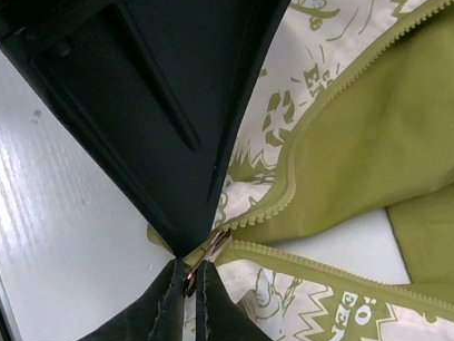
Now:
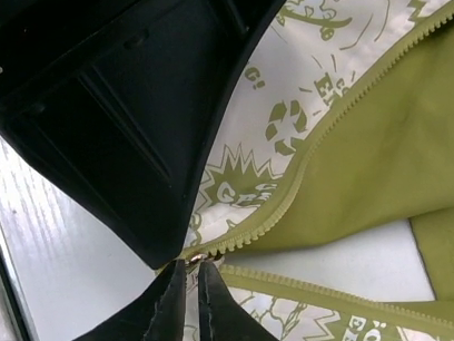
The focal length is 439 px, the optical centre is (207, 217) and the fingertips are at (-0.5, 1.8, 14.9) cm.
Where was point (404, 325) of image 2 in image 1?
[392, 302]
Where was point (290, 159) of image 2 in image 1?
[280, 151]
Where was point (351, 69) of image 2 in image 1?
[336, 61]
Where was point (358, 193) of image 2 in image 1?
[341, 182]
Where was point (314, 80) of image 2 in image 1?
[304, 71]
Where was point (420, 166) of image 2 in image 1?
[400, 155]
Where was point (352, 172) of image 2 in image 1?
[334, 162]
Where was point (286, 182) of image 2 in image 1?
[282, 171]
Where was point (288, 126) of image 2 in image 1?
[279, 117]
